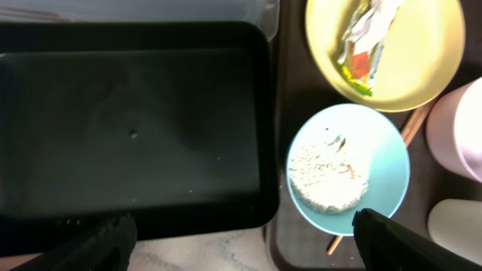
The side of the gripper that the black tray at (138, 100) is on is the left.
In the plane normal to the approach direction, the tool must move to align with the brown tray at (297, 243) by 59 mm to the right and 147 mm down.
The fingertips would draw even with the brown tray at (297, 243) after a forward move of 114 mm.
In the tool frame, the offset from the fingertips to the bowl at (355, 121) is 121 mm to the right, 28 mm down and 170 mm forward.
